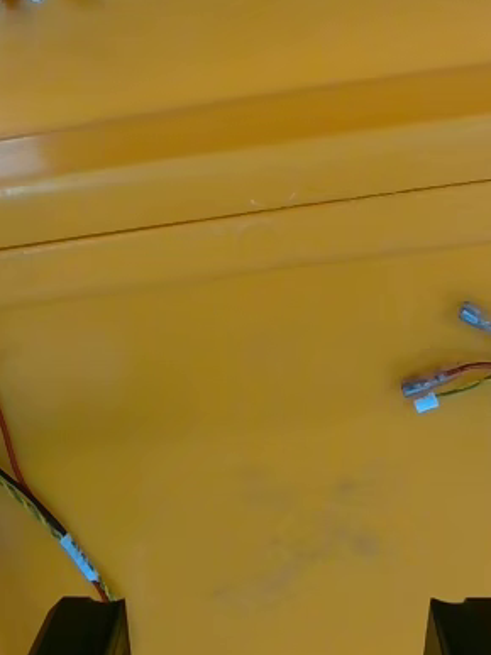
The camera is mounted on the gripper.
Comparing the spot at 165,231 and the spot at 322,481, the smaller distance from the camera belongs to the spot at 165,231.
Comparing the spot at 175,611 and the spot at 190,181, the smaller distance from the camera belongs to the spot at 190,181.
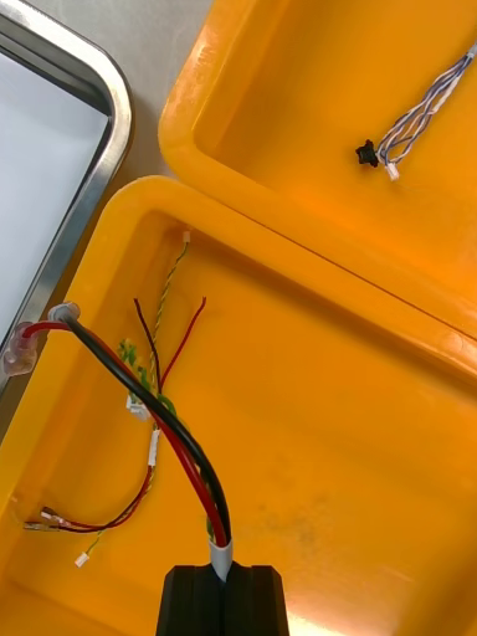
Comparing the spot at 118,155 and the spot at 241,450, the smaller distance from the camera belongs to the spot at 118,155.
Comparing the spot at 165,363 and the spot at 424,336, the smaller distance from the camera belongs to the spot at 424,336.
